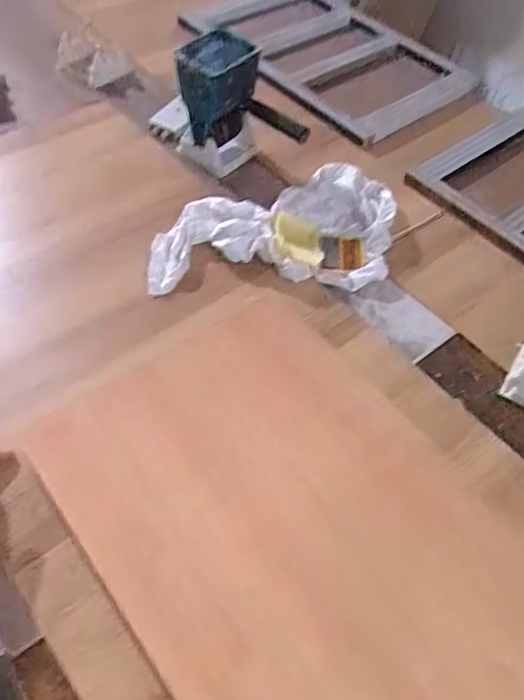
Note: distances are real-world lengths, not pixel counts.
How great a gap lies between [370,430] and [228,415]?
16.7 centimetres

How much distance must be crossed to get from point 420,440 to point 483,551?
0.440 ft

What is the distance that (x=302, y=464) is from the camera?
593 mm

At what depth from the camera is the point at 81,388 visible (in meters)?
0.693

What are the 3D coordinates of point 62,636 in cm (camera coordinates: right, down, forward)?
(-19.1, 27.4, 51.1)

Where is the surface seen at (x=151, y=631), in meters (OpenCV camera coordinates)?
(-0.106, 0.272, 0.515)

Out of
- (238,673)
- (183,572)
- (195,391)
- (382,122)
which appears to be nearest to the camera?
(238,673)

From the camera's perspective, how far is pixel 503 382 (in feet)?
2.352

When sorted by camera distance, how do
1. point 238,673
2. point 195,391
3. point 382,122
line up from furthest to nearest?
point 382,122, point 195,391, point 238,673

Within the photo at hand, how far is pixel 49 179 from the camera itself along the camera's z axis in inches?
35.83

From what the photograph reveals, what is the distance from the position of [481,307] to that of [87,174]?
0.680 m

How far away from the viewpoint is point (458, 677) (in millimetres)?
487

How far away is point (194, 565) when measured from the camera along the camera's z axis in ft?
1.782

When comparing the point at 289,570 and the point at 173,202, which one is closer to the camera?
the point at 289,570

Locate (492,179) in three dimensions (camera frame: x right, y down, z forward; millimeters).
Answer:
(394, -289, 927)

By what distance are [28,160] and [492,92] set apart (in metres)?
1.784

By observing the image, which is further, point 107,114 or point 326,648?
point 107,114

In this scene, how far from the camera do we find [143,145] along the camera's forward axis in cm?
96.6

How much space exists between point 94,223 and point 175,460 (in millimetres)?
427

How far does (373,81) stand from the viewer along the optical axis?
3.465 feet

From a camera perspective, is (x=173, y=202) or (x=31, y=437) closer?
(x=31, y=437)

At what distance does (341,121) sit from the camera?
961 mm

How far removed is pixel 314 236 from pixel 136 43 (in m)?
0.681
